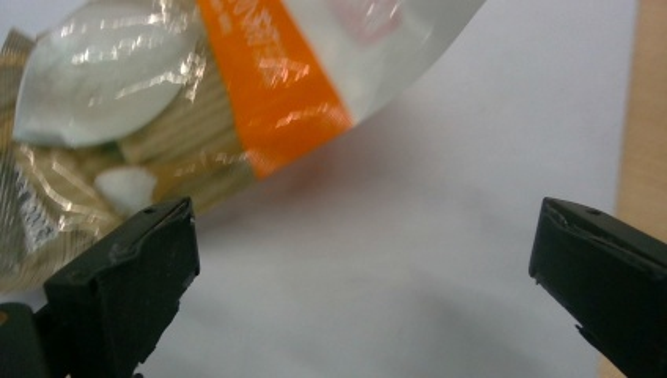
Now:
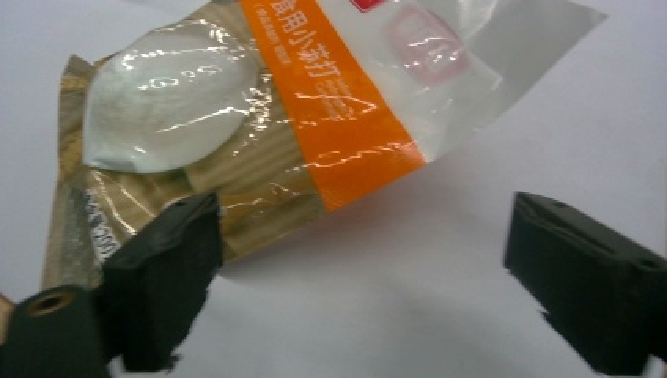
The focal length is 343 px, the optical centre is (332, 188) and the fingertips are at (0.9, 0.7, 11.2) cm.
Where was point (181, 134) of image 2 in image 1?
[114, 106]
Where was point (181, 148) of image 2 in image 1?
[114, 121]
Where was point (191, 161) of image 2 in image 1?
[124, 134]
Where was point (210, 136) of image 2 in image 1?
[144, 107]
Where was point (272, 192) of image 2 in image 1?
[203, 162]
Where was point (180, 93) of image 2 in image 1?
[115, 65]
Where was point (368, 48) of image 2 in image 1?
[309, 11]
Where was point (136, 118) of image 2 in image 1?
[68, 92]
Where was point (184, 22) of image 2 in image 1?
out of view
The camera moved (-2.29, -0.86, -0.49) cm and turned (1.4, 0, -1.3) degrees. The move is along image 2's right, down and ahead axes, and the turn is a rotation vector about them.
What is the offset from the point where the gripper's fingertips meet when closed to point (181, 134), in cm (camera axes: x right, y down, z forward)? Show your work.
Match in image 1: (114, 106)
Lens distortion: small
With the camera's turn undone = (114, 106) rotated by (-1.4, 0, 1.3) degrees = (117, 110)
Disparity in x = 117 - 181 = -64 px
Pixels from centre = 117 - 332 = -215 px
Depth = (focal length * move right - pixels from centre * move ahead) / disparity = (343 * (-2.29) - (-215) * (-0.49)) / (-64) = (-785.47 - 105.35) / (-64) = -890.82 / (-64) = 13.9 cm
Right of the camera = (x - centre x) * depth / focal length = (181 - 332) * 13.9 / 343 = -6.1 cm
Down from the camera = (y - centre y) * depth / focal length = (134 - 188) * 13.9 / 343 = -2.2 cm
From the fingertips = (right, down, depth) - fingertips = (-6.1, -2.2, 13.9) - (0.9, 0.7, 11.2) = (-7.0, -2.9, 2.7) cm
Between the fingers? no
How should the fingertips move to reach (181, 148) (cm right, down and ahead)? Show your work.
Match in image 1: (114, 121)
Lens distortion: small
With the camera's turn undone = (114, 121) rotated by (-1.4, 0, 1.3) degrees = (116, 125)
Disparity in x = 116 - 181 = -65 px
Pixels from centre = 116 - 332 = -216 px
Depth = (focal length * move right - pixels from centre * move ahead) / disparity = (343 * (-2.29) - (-216) * (-0.49)) / (-65) = (-785.47 - 105.84) / (-65) = -891.31 / (-65) = 13.7 cm
Right of the camera = (x - centre x) * depth / focal length = (181 - 332) * 13.7 / 343 = -6.0 cm
Down from the camera = (y - centre y) * depth / focal length = (148 - 188) * 13.7 / 343 = -1.6 cm
From the fingertips = (right, down, depth) - fingertips = (-6.0, -1.6, 13.7) - (0.9, 0.7, 11.2) = (-6.9, -2.3, 2.5) cm
Between the fingers? no
